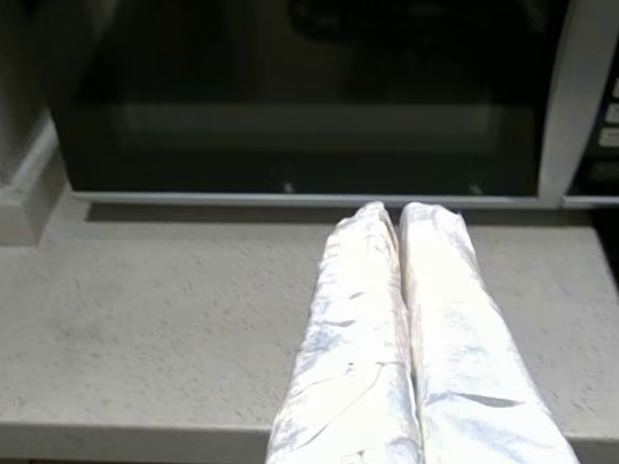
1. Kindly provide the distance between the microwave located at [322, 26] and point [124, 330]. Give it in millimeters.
243 millimeters
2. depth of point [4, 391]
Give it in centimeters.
47.8 centimeters
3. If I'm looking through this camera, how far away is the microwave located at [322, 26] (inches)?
19.3 inches
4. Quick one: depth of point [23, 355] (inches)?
19.7 inches
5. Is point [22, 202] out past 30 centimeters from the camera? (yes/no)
yes
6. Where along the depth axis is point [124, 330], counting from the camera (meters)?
0.516 meters
